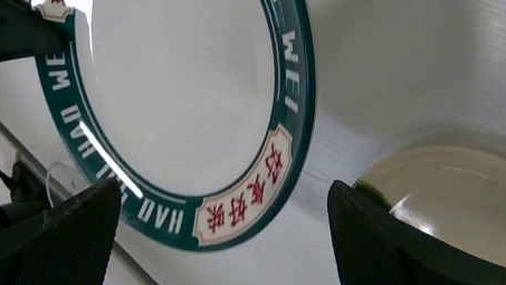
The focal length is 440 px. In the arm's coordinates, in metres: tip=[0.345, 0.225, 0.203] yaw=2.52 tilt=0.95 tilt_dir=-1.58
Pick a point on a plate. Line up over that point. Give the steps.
Plate: pixel (179, 92)
Spot straight below the gripper: (286, 167)
Error right in the image ~ -0.081 m
Error up in the image ~ 0.027 m
Image right, in the arm's axes = (cos(yaw), sin(yaw)) = (cos(2.52), sin(2.52)) = (-0.813, 0.582)
Image up, in the arm's axes = (-sin(yaw), cos(yaw)) = (-0.582, -0.813)
Move = error right * image right + error up * image up = -0.081 * (-0.813, 0.582) + 0.027 * (-0.582, -0.813) = (0.050, -0.069) m
Goal = tip + move = (0.345, 0.225) + (0.050, -0.069) = (0.395, 0.156) m
Length of the move = sqrt(0.050**2 + (-0.069)**2) = 0.085 m
Lined up already (within 0.02 m)? 0.085 >= 0.02, so no
